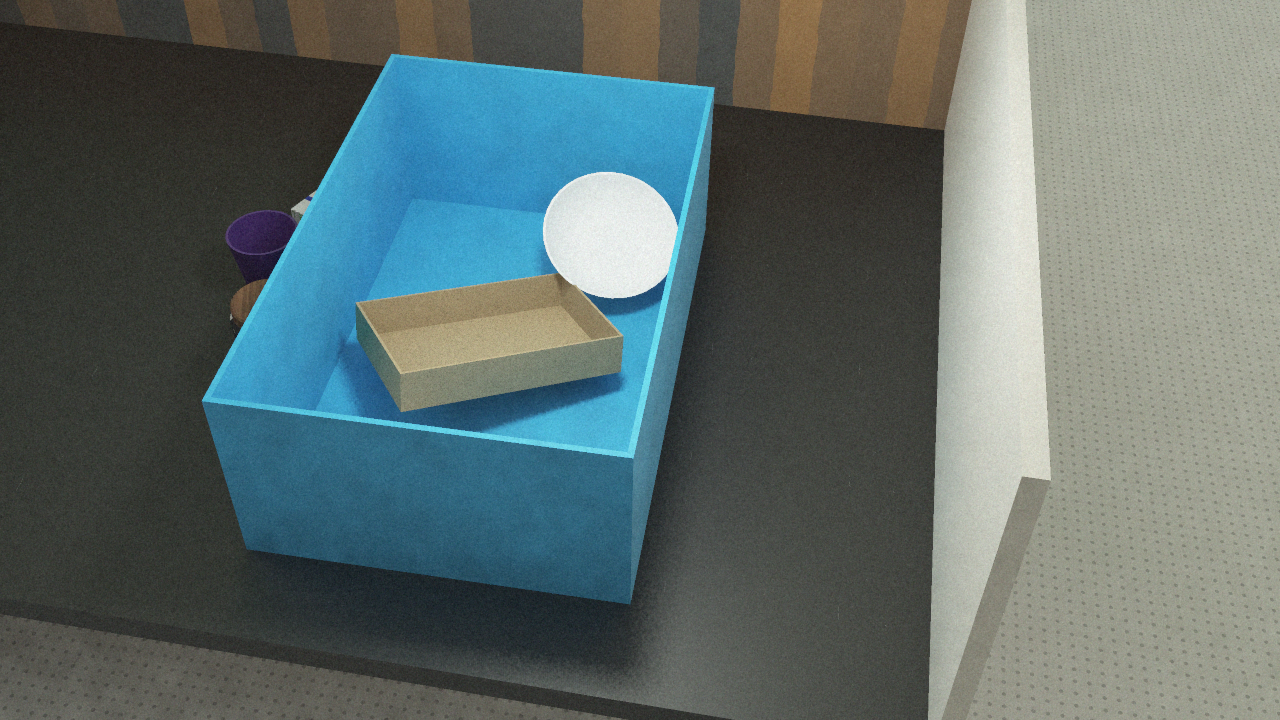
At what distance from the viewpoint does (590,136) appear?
1684mm

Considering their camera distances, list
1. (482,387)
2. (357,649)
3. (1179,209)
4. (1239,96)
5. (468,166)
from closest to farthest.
(357,649)
(482,387)
(468,166)
(1179,209)
(1239,96)

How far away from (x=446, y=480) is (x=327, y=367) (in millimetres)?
356

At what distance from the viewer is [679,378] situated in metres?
1.571

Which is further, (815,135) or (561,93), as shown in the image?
(815,135)

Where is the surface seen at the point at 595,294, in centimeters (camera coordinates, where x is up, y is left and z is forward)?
(7.8, 5.3, 160.4)

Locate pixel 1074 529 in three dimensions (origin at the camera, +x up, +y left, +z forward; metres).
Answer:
(-0.283, -0.726, 2.249)

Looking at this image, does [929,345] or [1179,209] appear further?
[1179,209]

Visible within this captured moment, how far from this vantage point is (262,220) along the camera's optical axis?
65.18 inches

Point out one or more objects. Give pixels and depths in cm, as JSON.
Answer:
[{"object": "cup", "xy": [259, 239], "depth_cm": 166.8}, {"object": "bowl", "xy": [610, 234], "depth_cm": 166.9}]

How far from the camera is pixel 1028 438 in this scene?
970 millimetres

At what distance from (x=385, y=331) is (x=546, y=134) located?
336 mm

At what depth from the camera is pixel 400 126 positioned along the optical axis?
1706 mm

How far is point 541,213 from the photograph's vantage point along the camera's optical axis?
1.782 meters

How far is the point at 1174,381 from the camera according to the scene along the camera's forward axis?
2.504 meters

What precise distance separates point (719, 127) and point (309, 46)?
2.092 feet

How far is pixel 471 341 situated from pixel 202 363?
31.9 centimetres

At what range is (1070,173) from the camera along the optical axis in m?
2.962
